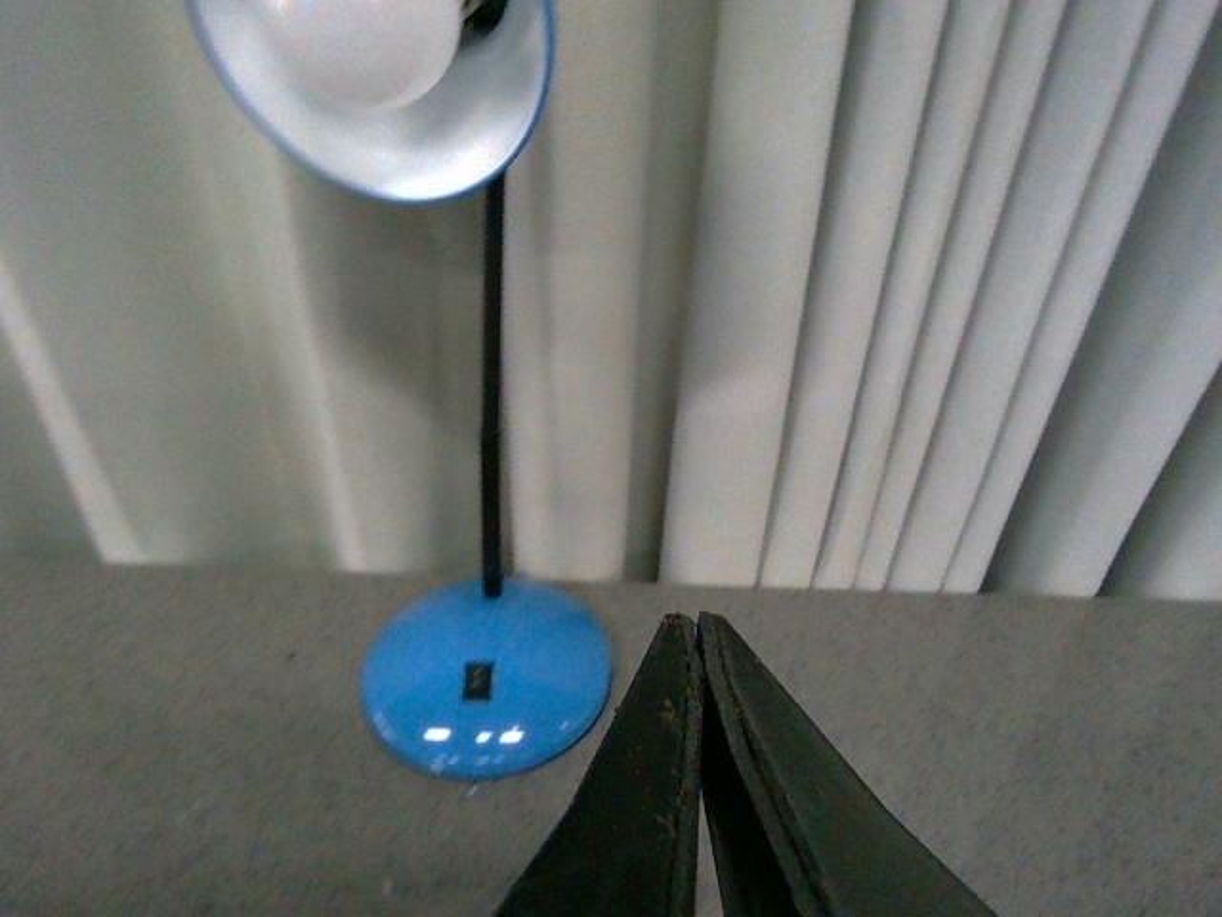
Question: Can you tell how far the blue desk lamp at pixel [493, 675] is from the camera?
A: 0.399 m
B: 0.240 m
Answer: A: 0.399 m

